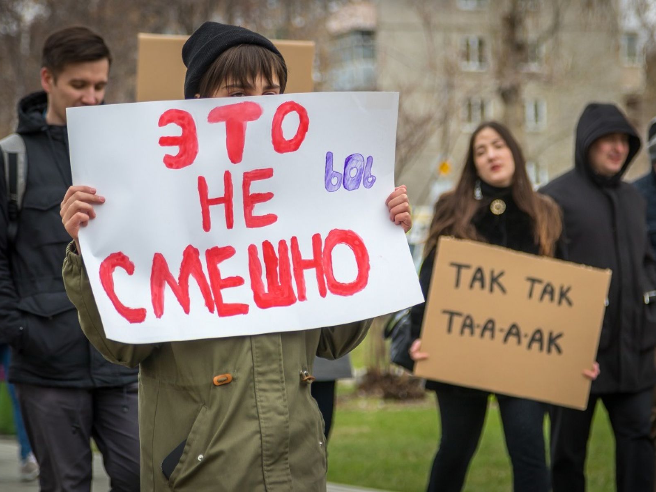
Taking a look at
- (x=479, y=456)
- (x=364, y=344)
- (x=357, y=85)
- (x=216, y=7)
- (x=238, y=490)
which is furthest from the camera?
(x=364, y=344)

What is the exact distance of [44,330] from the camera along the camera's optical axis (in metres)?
7.41

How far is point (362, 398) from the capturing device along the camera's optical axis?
24734 millimetres

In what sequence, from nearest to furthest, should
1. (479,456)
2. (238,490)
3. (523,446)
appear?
(238,490), (523,446), (479,456)

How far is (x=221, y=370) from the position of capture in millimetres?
4930

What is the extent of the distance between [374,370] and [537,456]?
51.1 ft

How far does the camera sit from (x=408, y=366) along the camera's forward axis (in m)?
9.66

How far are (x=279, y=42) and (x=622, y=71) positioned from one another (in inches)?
2528

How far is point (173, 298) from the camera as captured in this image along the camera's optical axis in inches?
200

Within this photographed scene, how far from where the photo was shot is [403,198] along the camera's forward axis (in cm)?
544

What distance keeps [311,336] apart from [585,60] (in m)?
45.4

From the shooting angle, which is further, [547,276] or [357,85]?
[357,85]

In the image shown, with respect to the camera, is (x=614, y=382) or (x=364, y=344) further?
(x=364, y=344)

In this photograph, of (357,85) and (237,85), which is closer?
(237,85)

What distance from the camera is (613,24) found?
24758mm

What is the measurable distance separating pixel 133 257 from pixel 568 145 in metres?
60.2

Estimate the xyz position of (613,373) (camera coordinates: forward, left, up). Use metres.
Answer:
(10.23, -1.40, -0.63)

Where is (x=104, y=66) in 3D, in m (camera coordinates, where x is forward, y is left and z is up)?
(8.00, 0.86, 0.69)

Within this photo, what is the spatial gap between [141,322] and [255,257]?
1.31ft

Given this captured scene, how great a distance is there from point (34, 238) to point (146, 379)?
238cm

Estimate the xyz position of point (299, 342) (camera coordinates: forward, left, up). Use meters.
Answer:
(5.20, 0.07, -0.24)

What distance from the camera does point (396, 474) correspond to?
14.7 meters

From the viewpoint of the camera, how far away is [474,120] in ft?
130
